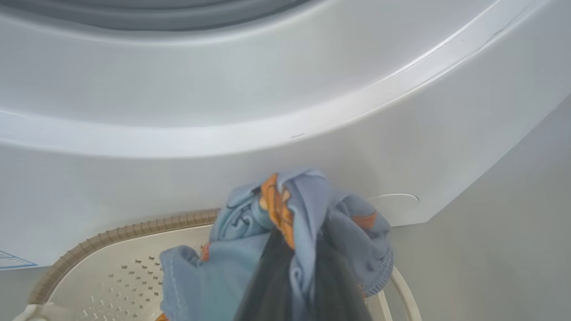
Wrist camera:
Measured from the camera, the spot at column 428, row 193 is 291 millimeters away.
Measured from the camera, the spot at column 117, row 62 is 153 millimeters away.
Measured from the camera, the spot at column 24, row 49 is 141 millimeters away.
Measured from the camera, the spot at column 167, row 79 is 164 millimeters away.
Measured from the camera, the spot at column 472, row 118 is 189 millimeters away.
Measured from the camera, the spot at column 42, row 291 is 207 millimeters away.
